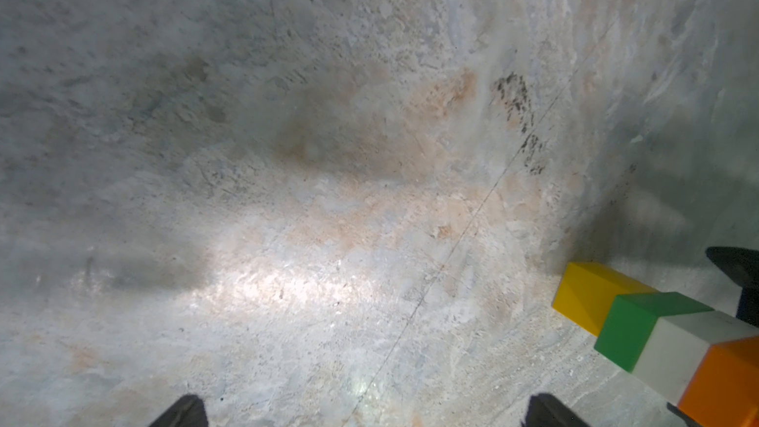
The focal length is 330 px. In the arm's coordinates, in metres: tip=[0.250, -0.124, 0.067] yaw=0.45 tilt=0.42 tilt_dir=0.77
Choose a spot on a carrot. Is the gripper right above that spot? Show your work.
Carrot: pixel (732, 382)
Going straight down, the gripper lands at: (314, 299)
Offset right in the image ≈ 0.150 m
Offset up in the image ≈ -0.025 m
Image right, in the arm's axes = (cos(yaw), sin(yaw)) = (cos(0.45), sin(0.45)) = (0.900, 0.435)
Image up, in the arm's axes = (-sin(yaw), cos(yaw)) = (-0.435, 0.900)
Move = offset right × image right + offset up × image up = 0.150 × (0.900, 0.435) + (-0.025) × (-0.435, 0.900) = (0.146, 0.043) m
Target = tip + move = (0.250, -0.124) + (0.146, 0.043) = (0.396, -0.081) m
Length of the move = √(0.146² + 0.043²) = 0.152 m
Lined up (within 0.02 m)? 0.152 ≥ 0.02, so no
